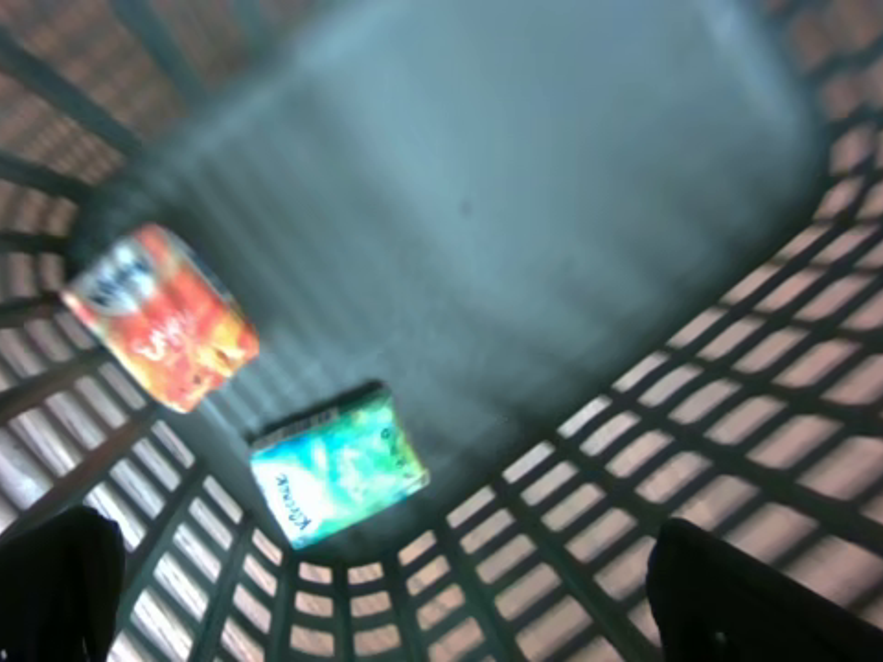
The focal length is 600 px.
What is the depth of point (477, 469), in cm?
31.3
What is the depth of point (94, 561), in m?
0.092
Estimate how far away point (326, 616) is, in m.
0.263
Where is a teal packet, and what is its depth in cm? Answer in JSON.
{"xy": [337, 467], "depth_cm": 28.4}
